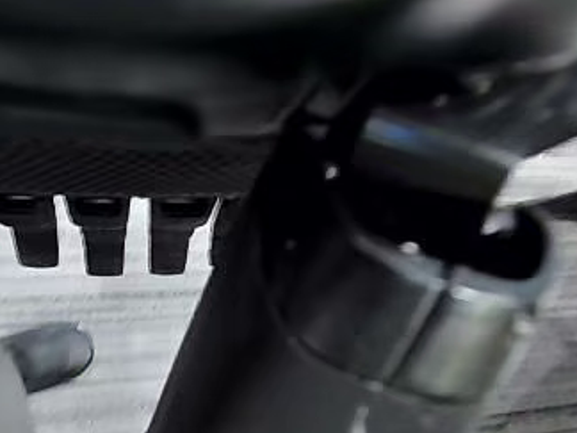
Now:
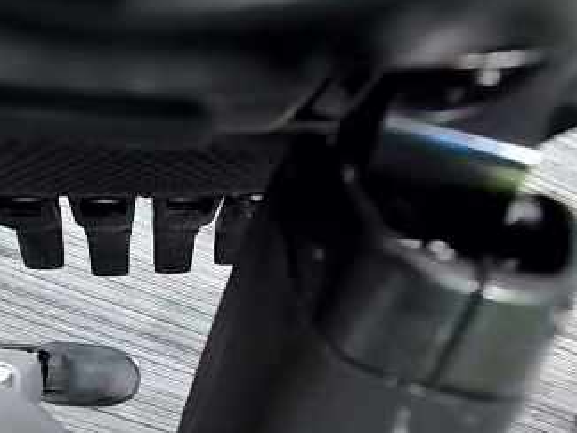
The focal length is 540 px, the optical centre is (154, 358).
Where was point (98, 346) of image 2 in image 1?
[40, 326]
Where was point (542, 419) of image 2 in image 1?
hidden
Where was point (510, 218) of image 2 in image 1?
on the gripper
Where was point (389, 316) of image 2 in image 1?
on the gripper
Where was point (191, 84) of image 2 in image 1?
on the gripper
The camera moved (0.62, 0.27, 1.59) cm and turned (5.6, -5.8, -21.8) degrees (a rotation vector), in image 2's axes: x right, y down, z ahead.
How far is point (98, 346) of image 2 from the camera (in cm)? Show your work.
Same point in image 1: (40, 326)
Lens distortion: small
Without the rotation = (40, 326) rotated by (-5.6, 5.8, 21.8) degrees = (105, 349)
Disparity in x = 105 − 98 = 7 px, too small to triangulate
Estimated depth ≈ 58.6 cm
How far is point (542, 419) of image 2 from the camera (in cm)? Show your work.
Same point in image 1: hidden, so can't triangulate
Estimated depth ≈ 68.3 cm
